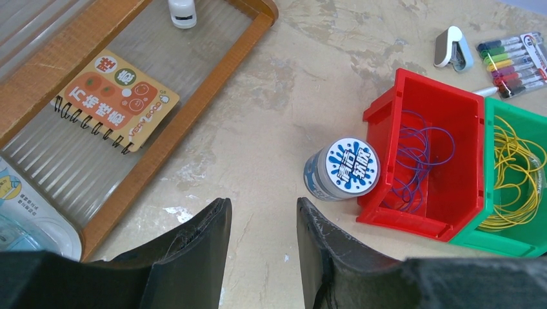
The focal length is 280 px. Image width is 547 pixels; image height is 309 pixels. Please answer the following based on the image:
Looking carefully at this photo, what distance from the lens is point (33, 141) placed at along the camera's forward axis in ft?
0.925

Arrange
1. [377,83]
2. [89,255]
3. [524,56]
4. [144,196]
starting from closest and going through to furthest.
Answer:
[89,255]
[144,196]
[377,83]
[524,56]

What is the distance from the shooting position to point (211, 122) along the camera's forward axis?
340mm

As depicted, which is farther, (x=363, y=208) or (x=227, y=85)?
(x=227, y=85)

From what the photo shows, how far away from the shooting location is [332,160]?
285 millimetres

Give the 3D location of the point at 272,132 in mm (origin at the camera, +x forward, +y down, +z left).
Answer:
(353, -31, 7)

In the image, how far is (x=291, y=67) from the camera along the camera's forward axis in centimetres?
38.0

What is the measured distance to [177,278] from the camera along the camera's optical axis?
0.067 m

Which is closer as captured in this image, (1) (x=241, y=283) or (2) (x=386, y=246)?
(1) (x=241, y=283)

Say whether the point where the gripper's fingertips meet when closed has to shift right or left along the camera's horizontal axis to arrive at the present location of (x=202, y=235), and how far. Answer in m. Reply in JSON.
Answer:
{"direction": "left", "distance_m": 0.017}

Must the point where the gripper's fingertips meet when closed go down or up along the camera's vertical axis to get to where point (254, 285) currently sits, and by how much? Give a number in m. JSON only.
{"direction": "down", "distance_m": 0.119}

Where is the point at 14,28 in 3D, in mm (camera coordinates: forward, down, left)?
(310, -145, 296)

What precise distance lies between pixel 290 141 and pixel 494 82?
1.193 ft

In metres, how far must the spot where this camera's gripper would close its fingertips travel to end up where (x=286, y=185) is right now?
0.195

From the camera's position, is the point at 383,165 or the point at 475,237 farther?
the point at 475,237

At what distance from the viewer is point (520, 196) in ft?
1.174

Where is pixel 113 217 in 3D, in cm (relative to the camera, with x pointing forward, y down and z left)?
(27.4, 6.1, 16.4)

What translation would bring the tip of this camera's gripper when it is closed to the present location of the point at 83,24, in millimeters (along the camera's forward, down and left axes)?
(26, -109, 115)

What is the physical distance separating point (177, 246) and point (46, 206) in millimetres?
265

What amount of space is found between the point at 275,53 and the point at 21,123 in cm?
29.1

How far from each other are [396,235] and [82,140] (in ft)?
1.270

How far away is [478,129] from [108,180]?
16.60 inches

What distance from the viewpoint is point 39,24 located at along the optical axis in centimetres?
31.1

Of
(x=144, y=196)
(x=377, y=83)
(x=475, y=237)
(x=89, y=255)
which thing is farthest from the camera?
(x=377, y=83)

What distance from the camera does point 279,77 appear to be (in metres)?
0.372

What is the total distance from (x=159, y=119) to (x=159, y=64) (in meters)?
0.075

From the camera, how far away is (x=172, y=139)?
30.2 centimetres
